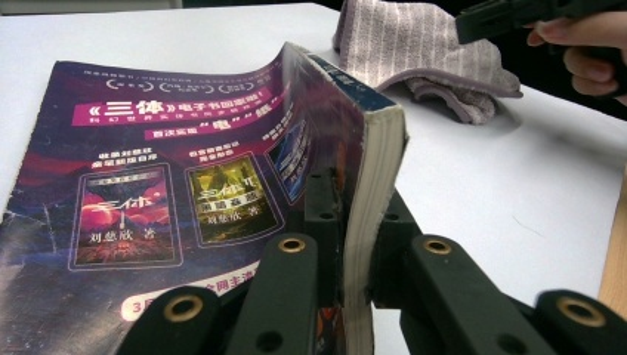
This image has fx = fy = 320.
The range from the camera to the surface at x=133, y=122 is 197 mm.
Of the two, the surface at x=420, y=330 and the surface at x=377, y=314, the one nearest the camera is the surface at x=420, y=330.
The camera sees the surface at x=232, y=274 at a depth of 133 mm.
